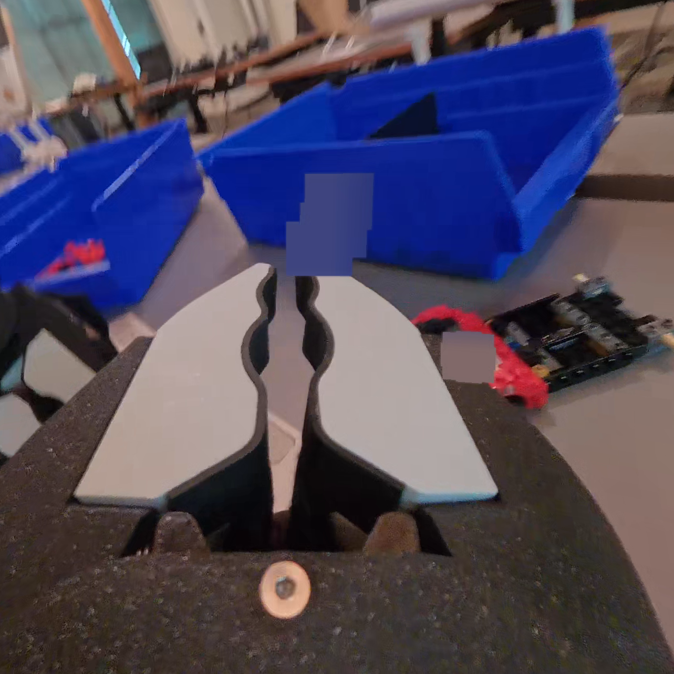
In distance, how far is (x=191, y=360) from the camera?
0.086 metres

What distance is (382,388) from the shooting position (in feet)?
0.276

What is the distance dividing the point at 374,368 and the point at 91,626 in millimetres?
59

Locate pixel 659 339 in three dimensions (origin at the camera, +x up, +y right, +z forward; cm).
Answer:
(0.1, 15.0, 22.0)

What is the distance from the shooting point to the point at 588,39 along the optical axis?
1.063 feet

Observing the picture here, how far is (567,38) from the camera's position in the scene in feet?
1.085

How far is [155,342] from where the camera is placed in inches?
3.53

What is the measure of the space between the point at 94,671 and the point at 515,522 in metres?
0.055

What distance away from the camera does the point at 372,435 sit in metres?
0.075

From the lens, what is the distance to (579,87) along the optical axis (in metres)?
0.344

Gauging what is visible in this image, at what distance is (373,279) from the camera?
33.1 centimetres

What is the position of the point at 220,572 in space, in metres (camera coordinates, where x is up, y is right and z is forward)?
(-0.028, -0.015, 0.053)

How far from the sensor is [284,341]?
29.6 centimetres

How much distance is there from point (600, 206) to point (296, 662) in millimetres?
381

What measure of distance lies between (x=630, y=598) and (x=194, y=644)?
2.08 inches

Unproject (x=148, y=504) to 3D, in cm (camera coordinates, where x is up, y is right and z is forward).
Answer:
(-2.4, -2.8, 6.3)
